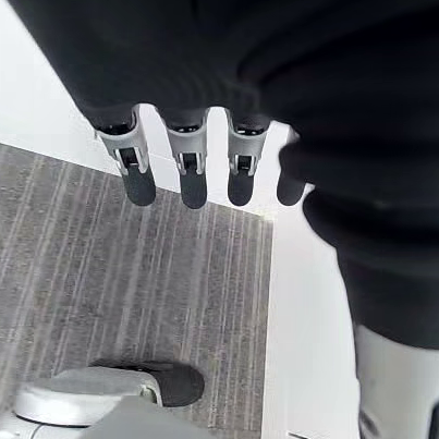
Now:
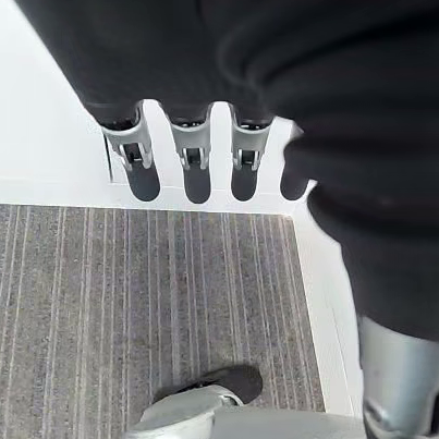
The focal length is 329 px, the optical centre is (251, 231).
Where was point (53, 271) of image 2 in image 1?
[14, 217]
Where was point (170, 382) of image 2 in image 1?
[109, 356]
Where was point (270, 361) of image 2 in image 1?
[218, 356]
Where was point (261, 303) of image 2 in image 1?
[223, 297]
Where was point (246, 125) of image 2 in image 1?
on the gripper
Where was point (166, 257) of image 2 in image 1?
[136, 230]
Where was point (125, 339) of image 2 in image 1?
[73, 302]
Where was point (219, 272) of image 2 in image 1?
[187, 257]
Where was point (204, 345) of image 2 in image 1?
[154, 327]
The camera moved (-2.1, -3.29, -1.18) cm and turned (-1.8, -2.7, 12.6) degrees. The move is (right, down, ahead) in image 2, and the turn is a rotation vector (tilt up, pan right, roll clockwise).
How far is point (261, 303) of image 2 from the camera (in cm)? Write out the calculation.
Same point in image 1: (223, 297)
Lens distortion: small
Corrected for the turn = (223, 297) rotated by (1.8, 2.7, -12.6) degrees = (252, 289)
Shift in y = 289 - 303 = -14 px
Pixels from centre = 289 - 231 = 58 px
Depth = (focal length · move down - pixels from centre · move ahead) / shift = (329 · (-3.29) - 58 · (-1.18)) / (-14) = (-1082.41 - (-68.44)) / (-14) = -1013.97 / (-14) = 72.4 cm
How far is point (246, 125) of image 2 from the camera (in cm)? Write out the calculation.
Same point in image 1: it moves with the camera, so can't triangulate
Estimated depth ≈ 15.4 cm
